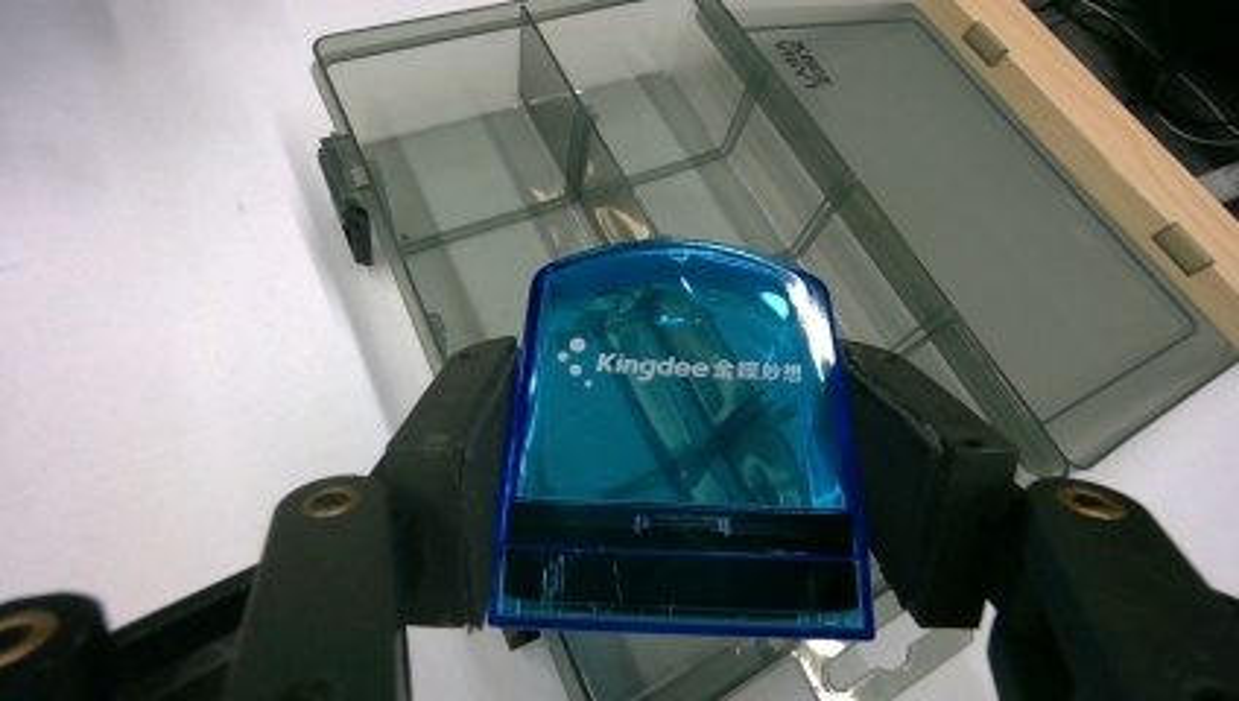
grip width for the translucent blue plastic case (mm) = 43
